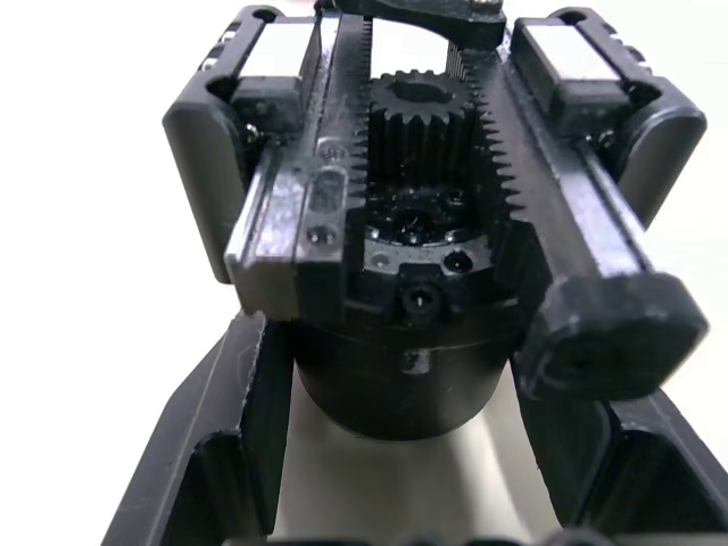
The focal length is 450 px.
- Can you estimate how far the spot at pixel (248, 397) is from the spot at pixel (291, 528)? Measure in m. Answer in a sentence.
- The segment joining the spot at pixel (291, 528) and the spot at pixel (248, 397) has a length of 0.035 m.
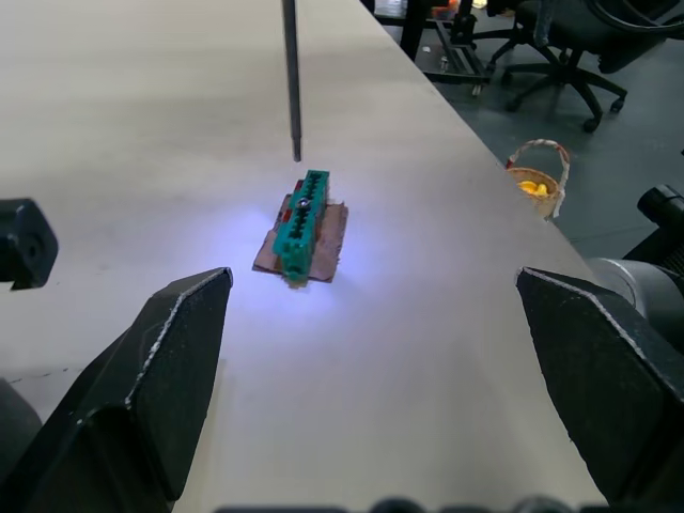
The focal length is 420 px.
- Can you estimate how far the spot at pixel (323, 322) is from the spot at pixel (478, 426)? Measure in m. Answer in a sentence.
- The segment joining the spot at pixel (478, 426) and the spot at pixel (323, 322) has a length of 0.052 m.
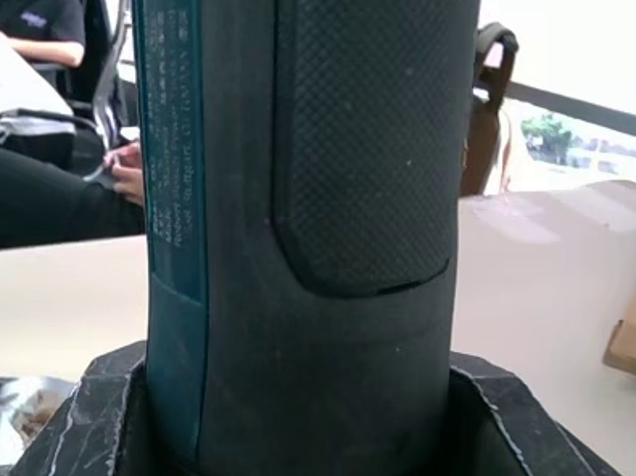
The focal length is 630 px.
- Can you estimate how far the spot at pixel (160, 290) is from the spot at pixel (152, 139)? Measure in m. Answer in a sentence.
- The segment joining the spot at pixel (152, 139) and the spot at pixel (160, 290) has a length of 0.016 m.
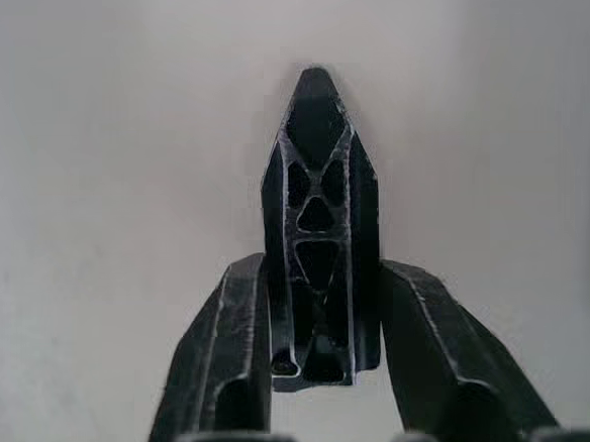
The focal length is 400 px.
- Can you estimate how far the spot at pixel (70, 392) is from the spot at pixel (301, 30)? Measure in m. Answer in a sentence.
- The segment joining the spot at pixel (301, 30) and the spot at pixel (70, 392) has a length of 0.134 m.
